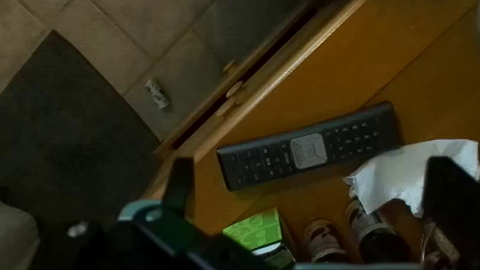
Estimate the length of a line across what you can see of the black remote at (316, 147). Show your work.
Physical size ≈ 18.9 cm
Endpoints: (222, 173), (397, 125)
Size in the image = √((397 − 222)² + (173 − 125)²) = 181 px
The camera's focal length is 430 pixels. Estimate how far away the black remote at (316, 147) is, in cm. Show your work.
Depth = focal length × physical size / size in the image = 430 × 18.9 / 181 = 44.9 cm
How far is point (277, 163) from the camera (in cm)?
45.6
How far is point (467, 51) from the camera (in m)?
0.44
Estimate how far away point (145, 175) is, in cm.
139.3
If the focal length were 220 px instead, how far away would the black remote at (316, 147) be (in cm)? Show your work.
Depth = focal length × physical size / size in the image = 220 × 18.9 / 181 = 23.0 cm
